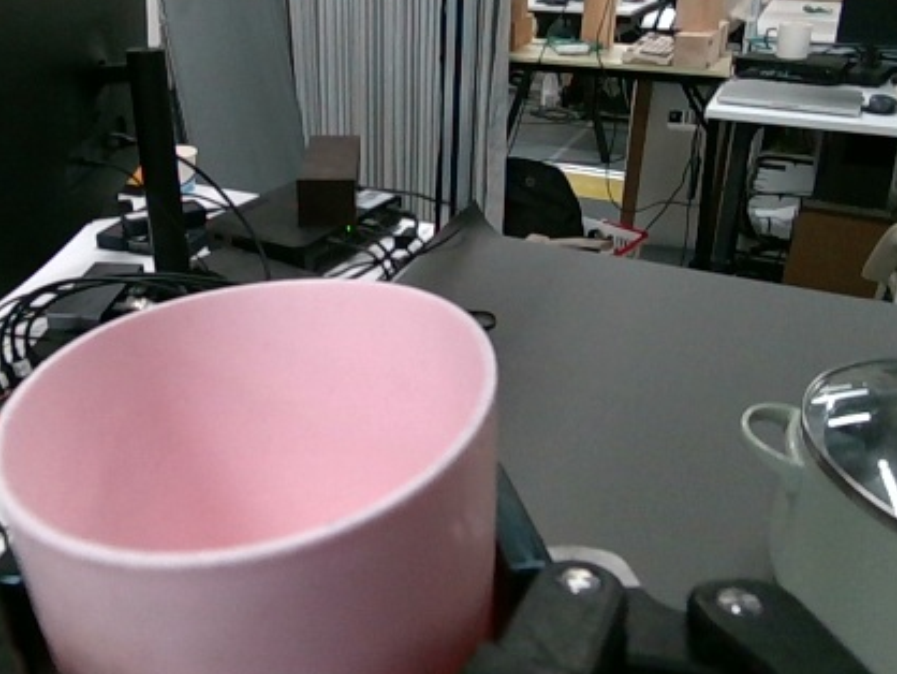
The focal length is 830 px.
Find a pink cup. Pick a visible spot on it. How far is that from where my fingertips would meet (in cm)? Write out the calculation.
Where the fingertips would meet: pixel (293, 531), depth ≈ 16.4 cm
Pink cup: pixel (245, 477), depth ≈ 16.3 cm
Ahead = object depth − fingertip depth = 16.3 − 16.4 = -0.1 cm
Right of the fingertips ≈ -0.9 cm
Down from the fingertips ≈ -1.1 cm
Straight-line distance = √(ahead² + right² + down²) = √((-0.1)² + (-0.9)² + (-1.1)²) = 1.4 cm
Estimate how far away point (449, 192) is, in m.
1.276
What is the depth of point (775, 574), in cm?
60.7
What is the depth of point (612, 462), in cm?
73.9
